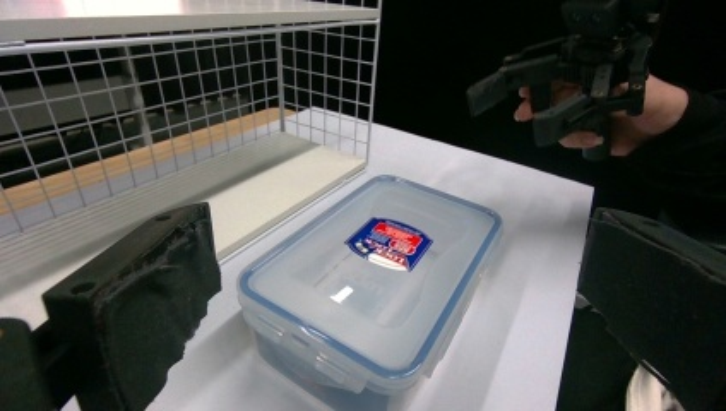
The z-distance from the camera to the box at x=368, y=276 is 9.2 inches.
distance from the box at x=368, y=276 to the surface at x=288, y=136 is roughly 14.8 inches
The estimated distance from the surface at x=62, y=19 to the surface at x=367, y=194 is 8.7 inches.
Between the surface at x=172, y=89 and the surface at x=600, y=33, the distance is 18.8 inches.
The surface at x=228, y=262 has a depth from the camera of 13.2 inches.
